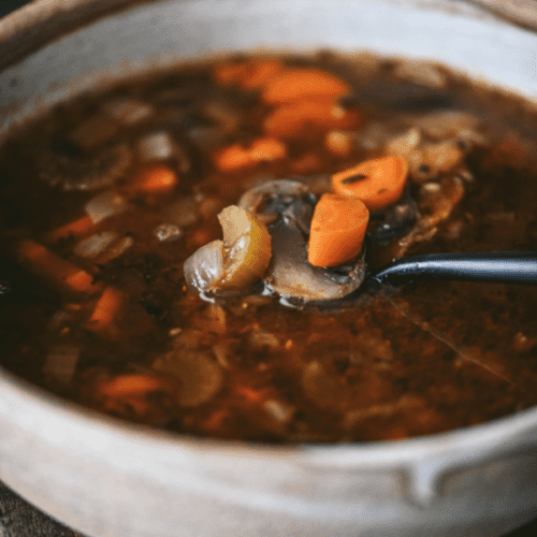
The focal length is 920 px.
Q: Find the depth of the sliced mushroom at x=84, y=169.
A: 0.309 metres
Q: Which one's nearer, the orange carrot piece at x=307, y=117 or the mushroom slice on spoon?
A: the mushroom slice on spoon
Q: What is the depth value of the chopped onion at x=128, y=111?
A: 0.336 metres
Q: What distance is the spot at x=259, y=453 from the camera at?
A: 0.200 metres
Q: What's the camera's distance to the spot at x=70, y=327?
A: 0.264 metres
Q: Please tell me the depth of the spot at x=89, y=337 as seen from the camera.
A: 0.262 metres
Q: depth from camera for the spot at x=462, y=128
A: 0.327 metres
